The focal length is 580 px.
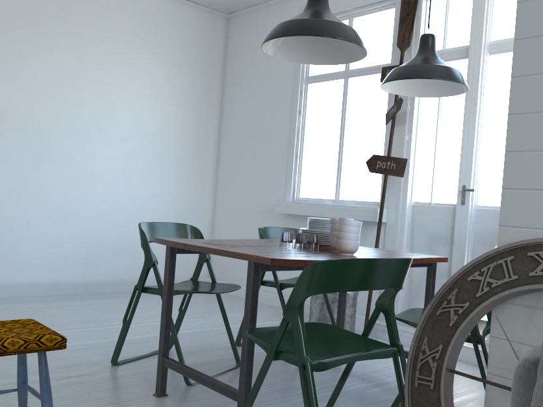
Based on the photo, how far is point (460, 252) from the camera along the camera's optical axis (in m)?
4.97

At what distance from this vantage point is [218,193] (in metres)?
7.71

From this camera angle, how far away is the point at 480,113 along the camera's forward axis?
4.94m

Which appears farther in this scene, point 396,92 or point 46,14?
point 46,14

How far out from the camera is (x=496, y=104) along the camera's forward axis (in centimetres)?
488

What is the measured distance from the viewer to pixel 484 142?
495cm

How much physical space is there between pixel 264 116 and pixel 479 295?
5.14 meters

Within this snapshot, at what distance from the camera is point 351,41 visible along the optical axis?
10.8 ft

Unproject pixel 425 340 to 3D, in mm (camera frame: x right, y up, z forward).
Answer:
(638, -567, 2361)

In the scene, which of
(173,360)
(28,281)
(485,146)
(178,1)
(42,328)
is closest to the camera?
(42,328)

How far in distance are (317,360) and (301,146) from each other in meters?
4.52

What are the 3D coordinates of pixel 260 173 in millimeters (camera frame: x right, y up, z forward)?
(-139, 366, 7083)

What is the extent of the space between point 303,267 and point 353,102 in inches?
136

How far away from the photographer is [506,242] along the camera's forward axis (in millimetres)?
2253

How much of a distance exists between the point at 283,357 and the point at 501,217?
1051 millimetres

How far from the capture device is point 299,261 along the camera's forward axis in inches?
109

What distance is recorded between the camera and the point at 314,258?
9.54 ft

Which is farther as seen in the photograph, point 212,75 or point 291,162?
point 212,75

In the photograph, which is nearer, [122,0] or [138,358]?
[138,358]

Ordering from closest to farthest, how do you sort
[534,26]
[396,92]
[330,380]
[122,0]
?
[534,26] < [330,380] < [396,92] < [122,0]

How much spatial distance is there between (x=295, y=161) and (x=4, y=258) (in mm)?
3300

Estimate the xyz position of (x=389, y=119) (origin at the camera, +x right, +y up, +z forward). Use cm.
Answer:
(112, 80, 548)

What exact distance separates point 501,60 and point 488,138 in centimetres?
66
